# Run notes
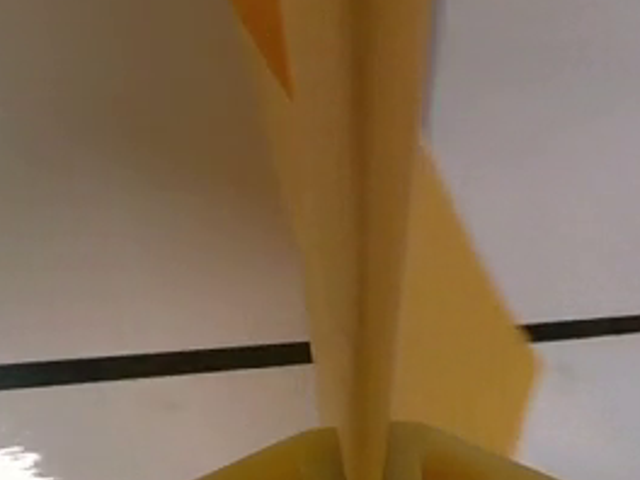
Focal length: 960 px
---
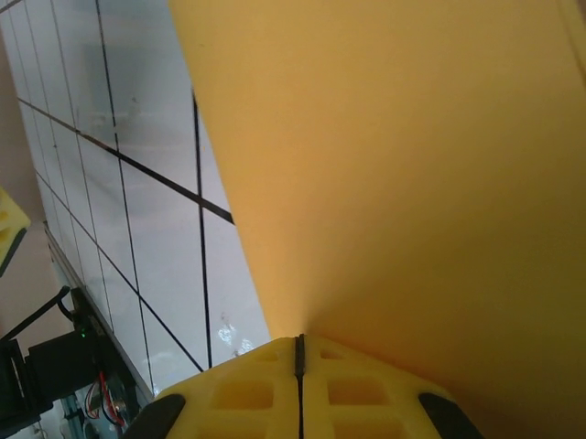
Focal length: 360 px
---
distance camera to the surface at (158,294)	22.1 centimetres
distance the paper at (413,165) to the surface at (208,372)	5.7 centimetres
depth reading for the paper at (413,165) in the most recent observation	7.0 centimetres
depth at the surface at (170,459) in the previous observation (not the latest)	15.9 centimetres
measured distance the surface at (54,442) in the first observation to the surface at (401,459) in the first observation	8.3 centimetres
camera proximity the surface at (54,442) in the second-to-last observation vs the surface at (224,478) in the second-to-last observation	The surface at (224,478) in the second-to-last observation
